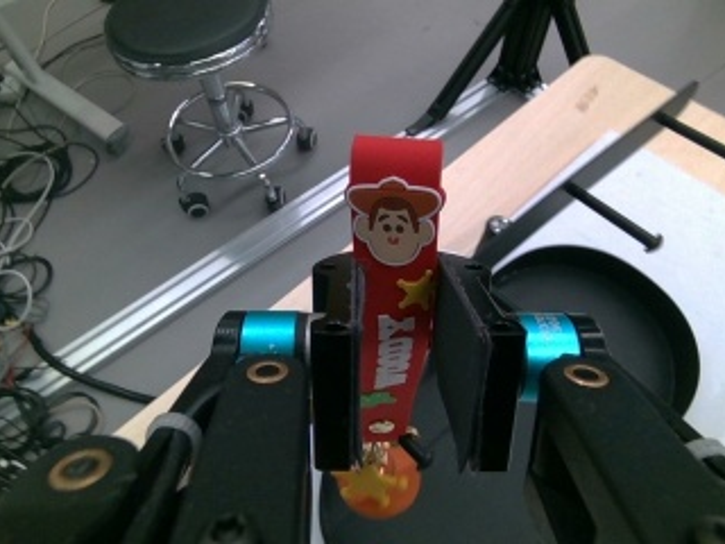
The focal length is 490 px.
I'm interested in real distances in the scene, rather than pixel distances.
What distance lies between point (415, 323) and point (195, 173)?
3.566ft

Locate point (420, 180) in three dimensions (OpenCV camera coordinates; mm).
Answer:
(11, -18, 96)

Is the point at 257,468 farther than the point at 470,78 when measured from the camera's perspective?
No

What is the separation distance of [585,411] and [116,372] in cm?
111.2

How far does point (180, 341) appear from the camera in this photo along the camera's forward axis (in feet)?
3.434

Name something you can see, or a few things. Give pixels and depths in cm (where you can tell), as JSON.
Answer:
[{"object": "strap", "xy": [393, 307], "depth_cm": 11.5}, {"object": "orange star charm", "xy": [377, 488]}]

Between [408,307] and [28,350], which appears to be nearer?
[408,307]

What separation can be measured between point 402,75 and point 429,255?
144.4cm

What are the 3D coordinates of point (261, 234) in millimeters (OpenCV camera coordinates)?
(-238, -88, 1155)

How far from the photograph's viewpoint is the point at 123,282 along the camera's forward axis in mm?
1116

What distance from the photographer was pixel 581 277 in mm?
400

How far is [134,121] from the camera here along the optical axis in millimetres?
1357

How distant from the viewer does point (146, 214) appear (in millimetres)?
1203

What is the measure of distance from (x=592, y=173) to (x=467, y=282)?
0.157 meters

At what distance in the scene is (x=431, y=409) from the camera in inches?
13.84

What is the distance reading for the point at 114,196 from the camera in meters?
1.234

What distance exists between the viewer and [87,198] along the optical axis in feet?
4.052
